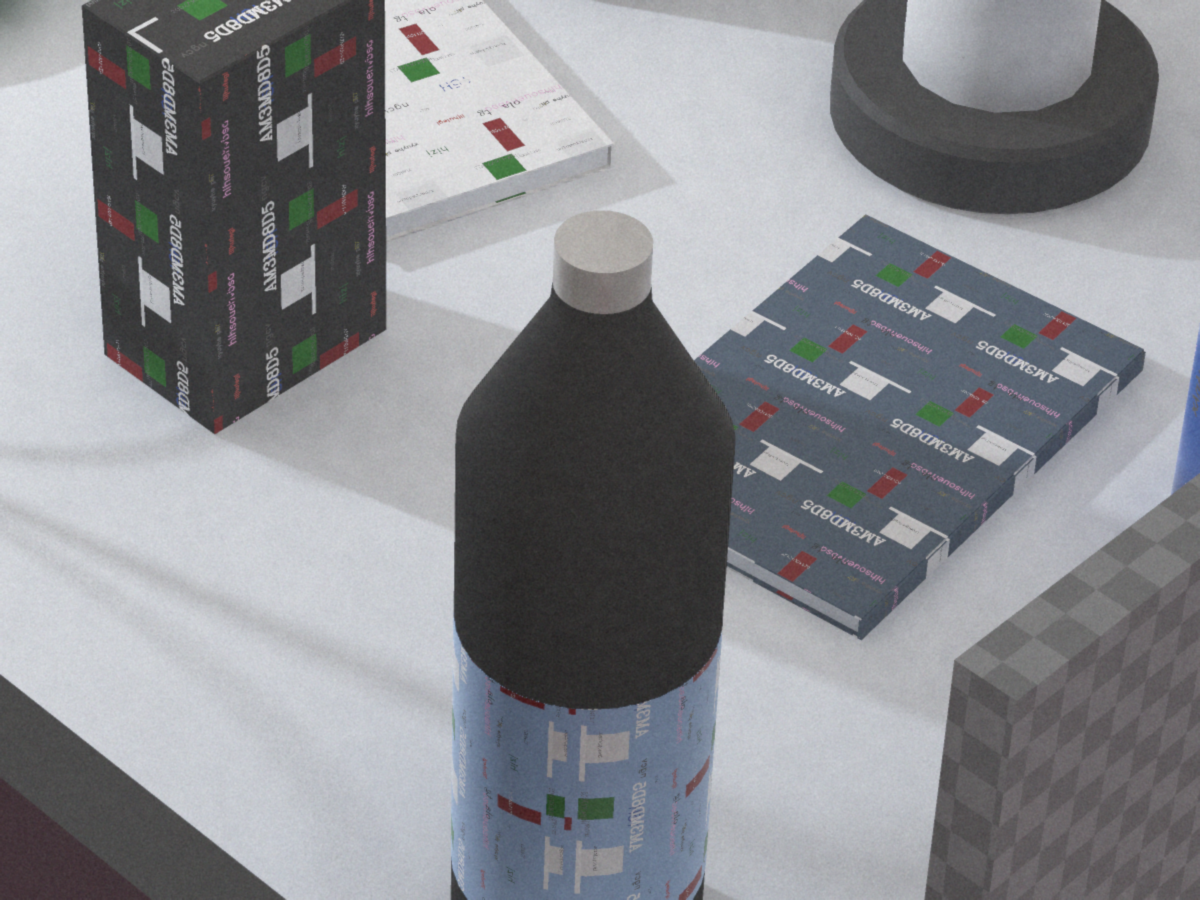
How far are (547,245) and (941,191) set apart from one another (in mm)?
170

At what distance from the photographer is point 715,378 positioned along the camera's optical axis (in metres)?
1.65

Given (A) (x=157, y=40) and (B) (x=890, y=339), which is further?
(B) (x=890, y=339)

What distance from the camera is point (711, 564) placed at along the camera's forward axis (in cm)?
129.3

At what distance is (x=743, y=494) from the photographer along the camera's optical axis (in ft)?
5.24

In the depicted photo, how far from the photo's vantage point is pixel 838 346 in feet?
5.46

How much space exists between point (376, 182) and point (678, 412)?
15.56 inches

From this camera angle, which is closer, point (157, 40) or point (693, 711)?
point (693, 711)

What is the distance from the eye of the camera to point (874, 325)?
65.99 inches

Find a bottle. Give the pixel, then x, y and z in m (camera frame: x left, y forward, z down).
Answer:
[588, 593], at (0.004, 1.272, 0.044)

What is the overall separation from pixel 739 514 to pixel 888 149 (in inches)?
9.07

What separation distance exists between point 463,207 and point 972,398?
0.791 ft

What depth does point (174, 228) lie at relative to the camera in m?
1.58

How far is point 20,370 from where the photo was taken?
165.6 cm

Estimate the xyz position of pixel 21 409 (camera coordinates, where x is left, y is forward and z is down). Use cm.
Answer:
(23.1, 163.8, -1.6)

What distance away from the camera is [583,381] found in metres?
1.24

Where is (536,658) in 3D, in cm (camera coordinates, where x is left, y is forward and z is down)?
(2.0, 129.6, 6.6)

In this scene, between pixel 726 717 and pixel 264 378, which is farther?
pixel 264 378
